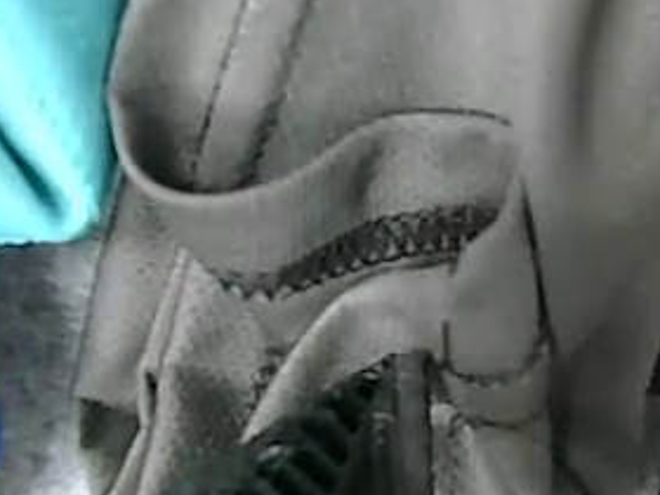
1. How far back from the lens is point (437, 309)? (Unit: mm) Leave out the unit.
123
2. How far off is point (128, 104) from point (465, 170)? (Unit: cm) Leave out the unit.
3.6
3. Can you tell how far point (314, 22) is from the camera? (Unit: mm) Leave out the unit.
113
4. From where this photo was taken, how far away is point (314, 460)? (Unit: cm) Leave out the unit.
11.0
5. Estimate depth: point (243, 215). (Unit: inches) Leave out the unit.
4.7
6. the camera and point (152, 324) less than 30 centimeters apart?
yes
